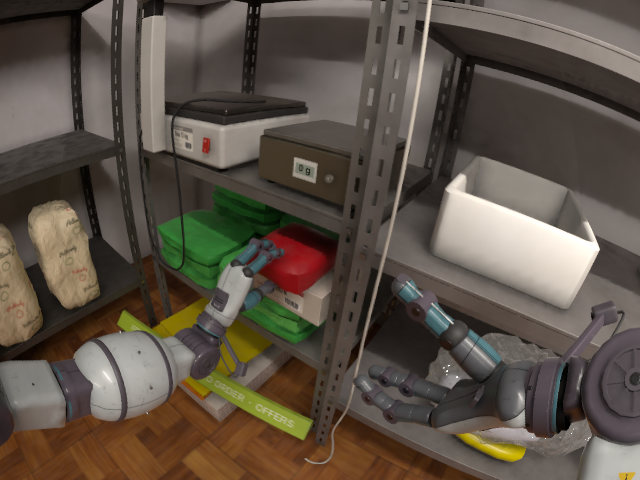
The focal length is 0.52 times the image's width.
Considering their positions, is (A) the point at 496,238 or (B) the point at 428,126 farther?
(B) the point at 428,126

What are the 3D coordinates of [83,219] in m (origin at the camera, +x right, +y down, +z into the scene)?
(-1.110, -0.096, 1.289)

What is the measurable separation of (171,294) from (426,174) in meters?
1.236

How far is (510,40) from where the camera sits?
16.91 inches

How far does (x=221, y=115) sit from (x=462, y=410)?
2.317 ft

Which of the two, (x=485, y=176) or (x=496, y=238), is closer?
(x=496, y=238)

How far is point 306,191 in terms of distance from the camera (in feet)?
2.146

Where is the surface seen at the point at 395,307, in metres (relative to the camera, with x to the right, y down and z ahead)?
(0.284, 0.254, 1.213)

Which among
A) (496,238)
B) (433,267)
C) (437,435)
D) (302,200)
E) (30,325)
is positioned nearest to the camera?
(496,238)

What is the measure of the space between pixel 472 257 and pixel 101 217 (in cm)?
157.6

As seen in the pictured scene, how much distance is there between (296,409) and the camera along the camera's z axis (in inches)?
40.88

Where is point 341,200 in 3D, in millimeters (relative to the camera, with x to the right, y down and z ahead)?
(40, -73, 616)

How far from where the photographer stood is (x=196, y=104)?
73.7 centimetres

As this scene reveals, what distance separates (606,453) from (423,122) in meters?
1.064

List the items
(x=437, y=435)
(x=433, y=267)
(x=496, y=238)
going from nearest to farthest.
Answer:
1. (x=496, y=238)
2. (x=433, y=267)
3. (x=437, y=435)

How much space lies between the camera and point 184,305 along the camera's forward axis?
4.637 ft

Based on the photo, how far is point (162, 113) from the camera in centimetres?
76.1

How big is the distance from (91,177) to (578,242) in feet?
5.571

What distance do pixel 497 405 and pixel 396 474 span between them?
0.885 m

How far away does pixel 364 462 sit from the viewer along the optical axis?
2.885 feet

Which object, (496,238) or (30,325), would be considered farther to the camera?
(30,325)

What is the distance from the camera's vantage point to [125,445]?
2.607 ft

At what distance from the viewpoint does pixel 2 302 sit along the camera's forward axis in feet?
2.161
